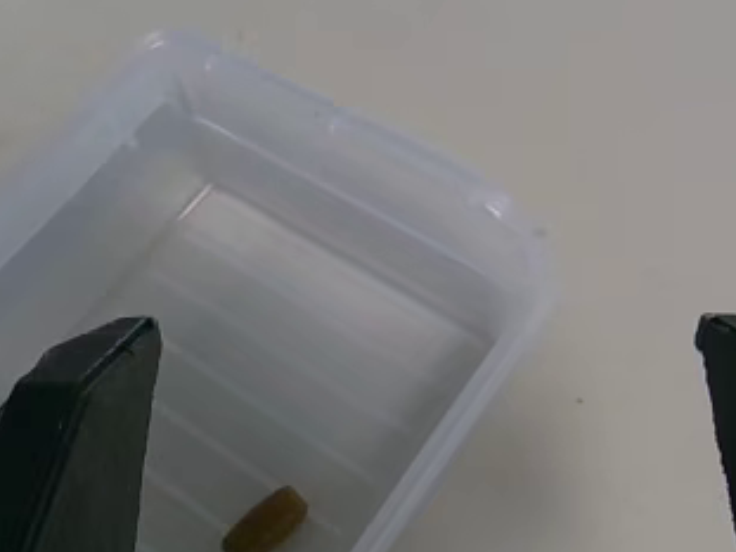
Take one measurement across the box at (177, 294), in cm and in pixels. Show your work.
Real size ≈ 11.9 cm
Edge pixels: (23, 164), (420, 498)
Size in pixels = √((420 - 23)² + (498 - 164)²) = 519 px
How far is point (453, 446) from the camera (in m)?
0.21
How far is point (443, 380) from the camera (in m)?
0.22
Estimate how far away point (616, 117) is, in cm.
25.9
